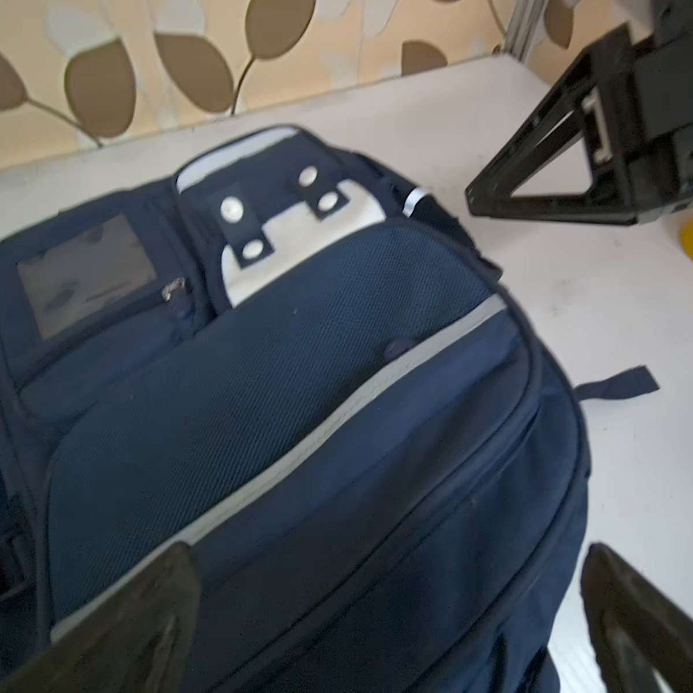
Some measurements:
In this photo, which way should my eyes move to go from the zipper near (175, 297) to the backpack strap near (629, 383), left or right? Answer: Right
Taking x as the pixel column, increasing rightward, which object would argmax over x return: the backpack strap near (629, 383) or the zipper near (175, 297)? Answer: The backpack strap
